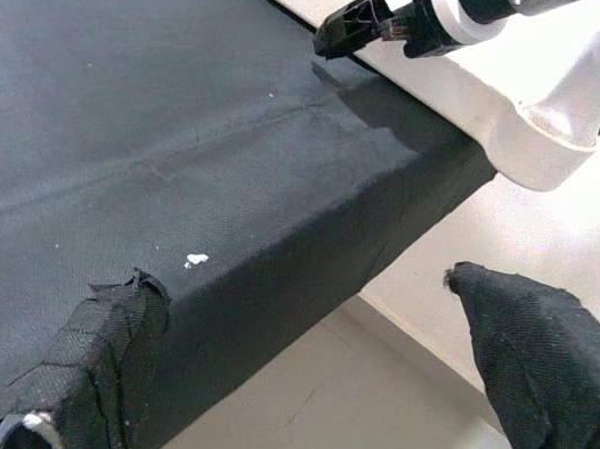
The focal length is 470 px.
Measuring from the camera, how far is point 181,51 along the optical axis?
32.9cm

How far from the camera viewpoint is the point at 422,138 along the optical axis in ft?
1.17

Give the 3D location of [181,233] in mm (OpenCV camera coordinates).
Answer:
(-55, 4, 215)

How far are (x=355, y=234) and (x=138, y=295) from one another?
0.21 metres

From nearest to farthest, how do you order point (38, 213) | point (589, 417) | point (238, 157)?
point (589, 417)
point (38, 213)
point (238, 157)

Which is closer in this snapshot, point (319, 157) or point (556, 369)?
point (556, 369)

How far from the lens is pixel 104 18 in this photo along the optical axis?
32.5cm

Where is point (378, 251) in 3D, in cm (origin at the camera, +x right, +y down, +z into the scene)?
(5.4, 1.8, 33.2)

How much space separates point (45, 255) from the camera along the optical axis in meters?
0.18

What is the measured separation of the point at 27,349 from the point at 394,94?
33.0 cm

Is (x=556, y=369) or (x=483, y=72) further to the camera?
(x=483, y=72)

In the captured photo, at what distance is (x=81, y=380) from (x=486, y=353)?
73 mm

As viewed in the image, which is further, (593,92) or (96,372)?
(593,92)

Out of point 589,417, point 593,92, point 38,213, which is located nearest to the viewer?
point 589,417

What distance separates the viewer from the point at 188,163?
9.82 inches

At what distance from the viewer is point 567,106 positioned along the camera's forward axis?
344mm

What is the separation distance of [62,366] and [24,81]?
0.791 ft

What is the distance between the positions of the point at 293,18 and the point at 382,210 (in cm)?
22.8

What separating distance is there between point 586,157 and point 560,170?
0.02 meters

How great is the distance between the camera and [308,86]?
357mm

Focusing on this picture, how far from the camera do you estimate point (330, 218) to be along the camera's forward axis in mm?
264

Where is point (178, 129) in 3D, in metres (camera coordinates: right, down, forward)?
(-0.070, -0.055, 0.267)

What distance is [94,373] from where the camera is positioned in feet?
0.22
